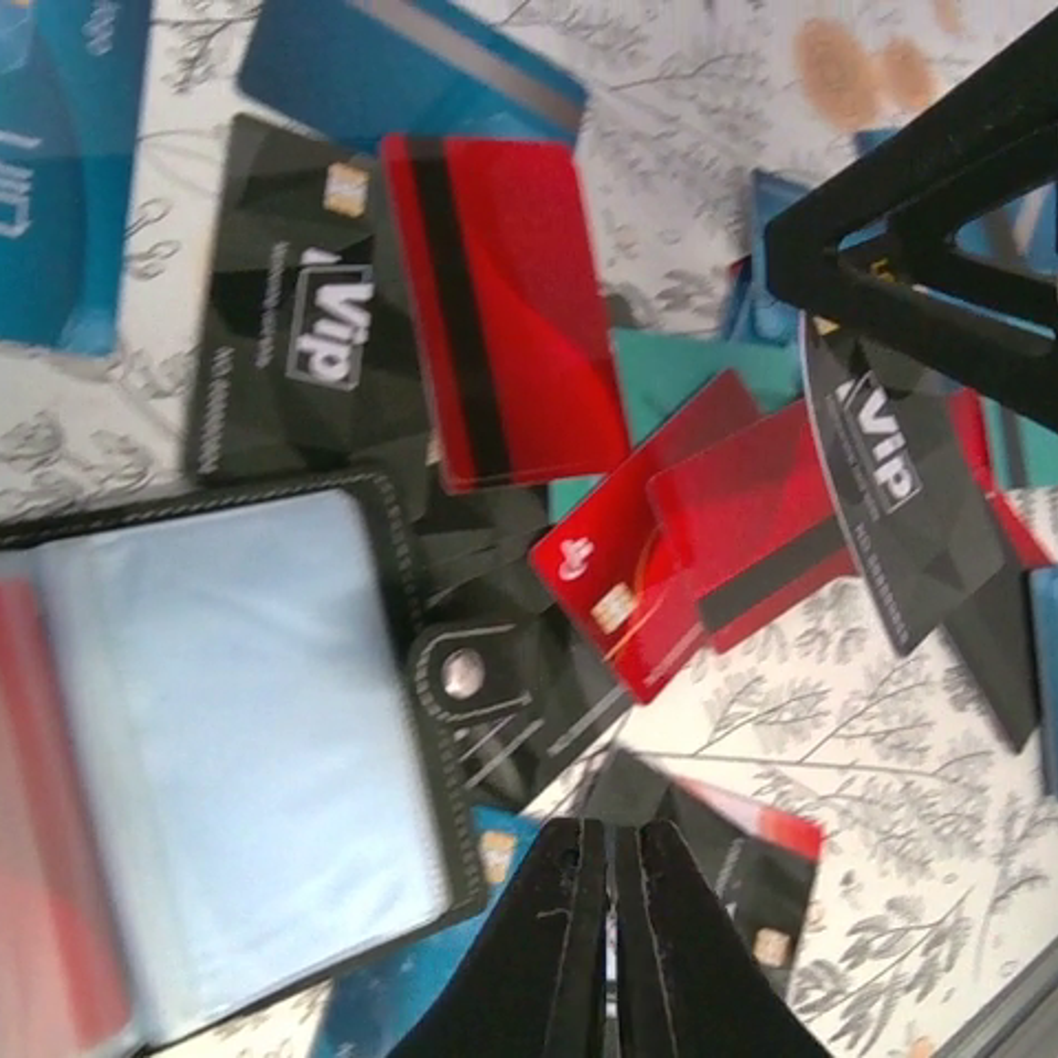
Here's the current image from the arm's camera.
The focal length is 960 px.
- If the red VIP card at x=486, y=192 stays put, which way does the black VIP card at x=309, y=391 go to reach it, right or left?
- right
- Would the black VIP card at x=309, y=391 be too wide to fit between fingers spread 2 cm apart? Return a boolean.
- true
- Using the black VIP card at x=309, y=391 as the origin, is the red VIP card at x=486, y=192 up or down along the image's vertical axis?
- up
